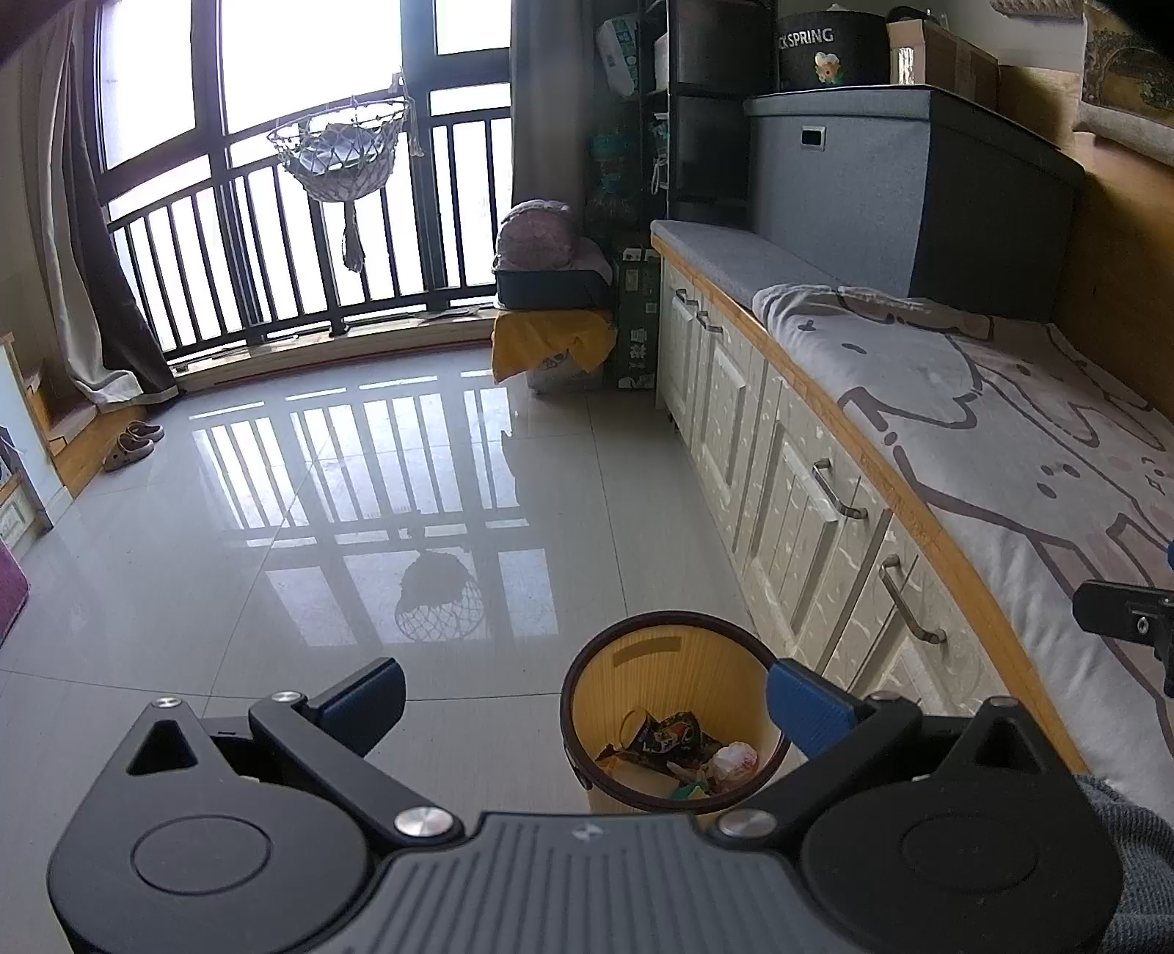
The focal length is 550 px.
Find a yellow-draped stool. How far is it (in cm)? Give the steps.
Pixel: (551, 346)
Edges: (492, 350), (612, 350)
Size in the image = 612 - 492 = 120 px
Physical size ≈ 33.4 cm
Distance from the camera = focal length · physical size / size in the image = 550 · 33.4 / 120 = 153.1 cm
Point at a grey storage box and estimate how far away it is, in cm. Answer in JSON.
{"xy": [903, 191], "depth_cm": 57.5}
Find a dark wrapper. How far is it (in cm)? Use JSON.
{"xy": [672, 738], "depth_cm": 67.4}
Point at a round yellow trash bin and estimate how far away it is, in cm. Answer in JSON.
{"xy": [661, 661], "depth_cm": 66.8}
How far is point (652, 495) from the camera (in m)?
1.236
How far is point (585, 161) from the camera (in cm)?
149.8
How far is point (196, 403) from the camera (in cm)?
183.1
